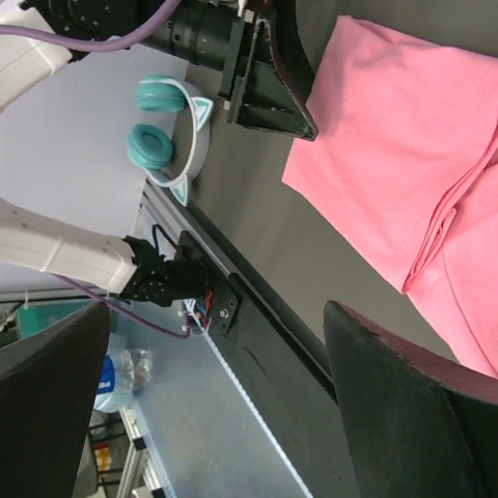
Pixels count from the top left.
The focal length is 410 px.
depth of the pink cloth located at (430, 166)
[inches] Roughly is fine.
Somewhere near 13 inches.
what's the side-to-side gap from the fingers to the pink cloth
[inches] Roughly is fine.
Probably 7 inches to the right.
